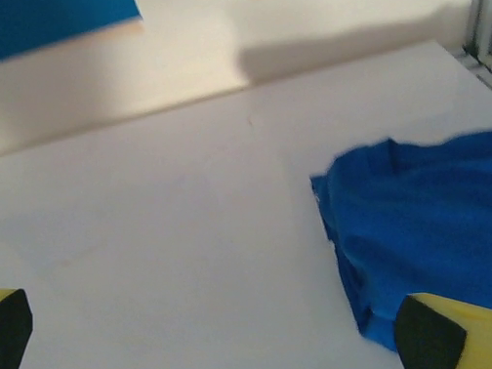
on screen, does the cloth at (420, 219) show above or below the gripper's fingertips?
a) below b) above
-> b)
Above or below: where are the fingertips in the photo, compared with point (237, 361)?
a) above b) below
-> a)
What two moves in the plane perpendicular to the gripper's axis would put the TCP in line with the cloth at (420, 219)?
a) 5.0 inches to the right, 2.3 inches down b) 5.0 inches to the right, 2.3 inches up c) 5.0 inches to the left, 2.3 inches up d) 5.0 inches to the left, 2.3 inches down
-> a)
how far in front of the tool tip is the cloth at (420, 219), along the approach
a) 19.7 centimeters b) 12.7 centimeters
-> b)
